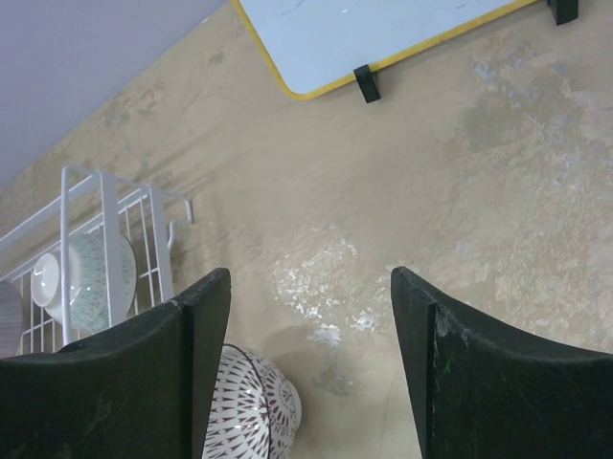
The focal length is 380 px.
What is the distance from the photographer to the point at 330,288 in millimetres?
330

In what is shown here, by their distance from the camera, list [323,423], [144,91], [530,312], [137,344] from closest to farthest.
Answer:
[137,344]
[530,312]
[323,423]
[144,91]

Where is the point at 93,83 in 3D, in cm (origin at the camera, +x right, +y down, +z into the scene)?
(-31.6, -21.7, 53.5)

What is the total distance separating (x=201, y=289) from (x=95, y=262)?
309 mm

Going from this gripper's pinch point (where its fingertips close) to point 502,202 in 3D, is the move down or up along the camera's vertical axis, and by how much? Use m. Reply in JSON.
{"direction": "up", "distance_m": 0.039}

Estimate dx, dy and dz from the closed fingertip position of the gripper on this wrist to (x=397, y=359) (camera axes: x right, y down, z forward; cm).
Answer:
(6.7, 8.1, 14.3)

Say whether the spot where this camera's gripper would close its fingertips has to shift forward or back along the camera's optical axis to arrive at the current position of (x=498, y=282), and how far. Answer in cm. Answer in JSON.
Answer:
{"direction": "forward", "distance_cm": 11.6}

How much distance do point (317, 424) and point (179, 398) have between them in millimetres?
257

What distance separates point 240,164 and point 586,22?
31.5cm

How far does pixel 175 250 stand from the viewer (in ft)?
1.43

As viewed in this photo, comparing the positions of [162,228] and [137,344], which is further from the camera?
[162,228]

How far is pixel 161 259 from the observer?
1.200 ft

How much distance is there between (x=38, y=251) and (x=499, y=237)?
659mm

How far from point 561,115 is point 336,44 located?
177 mm

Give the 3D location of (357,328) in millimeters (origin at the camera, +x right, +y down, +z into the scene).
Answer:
(37, 78, 312)

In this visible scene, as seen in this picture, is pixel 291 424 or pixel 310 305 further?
pixel 310 305

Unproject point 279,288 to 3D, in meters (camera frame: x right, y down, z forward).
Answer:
(-0.032, 0.051, 0.357)

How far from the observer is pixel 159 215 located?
380mm

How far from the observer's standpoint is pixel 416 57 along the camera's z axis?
1.056ft

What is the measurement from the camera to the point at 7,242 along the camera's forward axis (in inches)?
16.84

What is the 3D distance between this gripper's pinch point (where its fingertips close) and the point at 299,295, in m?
0.20

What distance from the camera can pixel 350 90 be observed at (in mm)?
350

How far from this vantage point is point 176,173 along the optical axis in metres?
0.46

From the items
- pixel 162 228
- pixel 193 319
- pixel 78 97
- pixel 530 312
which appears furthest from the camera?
pixel 78 97

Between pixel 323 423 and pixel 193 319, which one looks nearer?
pixel 193 319

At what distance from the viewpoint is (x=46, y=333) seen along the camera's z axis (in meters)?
0.54

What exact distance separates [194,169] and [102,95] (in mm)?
250
